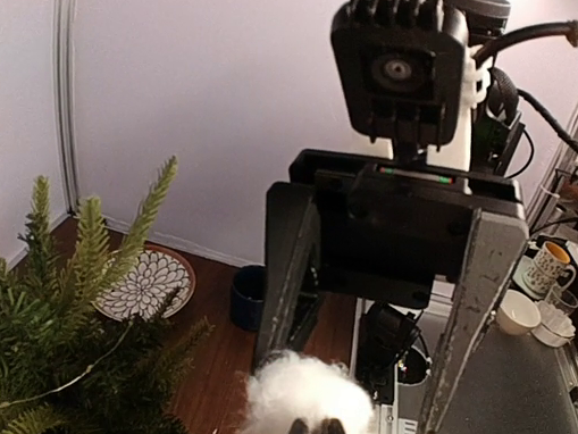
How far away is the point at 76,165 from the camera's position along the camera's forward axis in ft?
2.72

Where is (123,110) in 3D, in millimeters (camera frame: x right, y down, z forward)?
(-348, -224, 733)

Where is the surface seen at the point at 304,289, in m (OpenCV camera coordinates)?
(0.007, 0.032, 0.165)

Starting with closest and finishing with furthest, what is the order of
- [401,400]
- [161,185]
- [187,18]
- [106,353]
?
[106,353], [161,185], [401,400], [187,18]

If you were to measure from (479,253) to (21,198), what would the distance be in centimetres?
86.0

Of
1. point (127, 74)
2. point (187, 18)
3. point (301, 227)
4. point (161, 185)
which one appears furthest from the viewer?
point (127, 74)

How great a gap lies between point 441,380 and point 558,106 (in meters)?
0.68

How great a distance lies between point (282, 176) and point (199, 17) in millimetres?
341

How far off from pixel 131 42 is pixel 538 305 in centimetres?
106.2

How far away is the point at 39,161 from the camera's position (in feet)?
2.37

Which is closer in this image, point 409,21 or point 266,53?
point 409,21

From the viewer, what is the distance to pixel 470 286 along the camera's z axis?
0.371 feet

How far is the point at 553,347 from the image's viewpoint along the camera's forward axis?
2.320 feet

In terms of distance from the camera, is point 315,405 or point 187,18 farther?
point 187,18

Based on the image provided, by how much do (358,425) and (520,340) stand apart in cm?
83.5

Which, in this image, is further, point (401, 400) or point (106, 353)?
point (401, 400)

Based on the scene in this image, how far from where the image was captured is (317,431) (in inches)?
3.38

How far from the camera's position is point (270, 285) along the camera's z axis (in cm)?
13.2

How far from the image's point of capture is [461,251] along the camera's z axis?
14.0 cm

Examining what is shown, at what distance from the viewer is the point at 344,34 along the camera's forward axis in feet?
0.30

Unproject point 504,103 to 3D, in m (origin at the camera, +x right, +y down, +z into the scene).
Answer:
(0.134, -0.073, 0.206)

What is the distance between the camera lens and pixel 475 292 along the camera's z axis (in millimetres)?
112

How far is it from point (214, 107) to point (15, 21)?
1.439ft
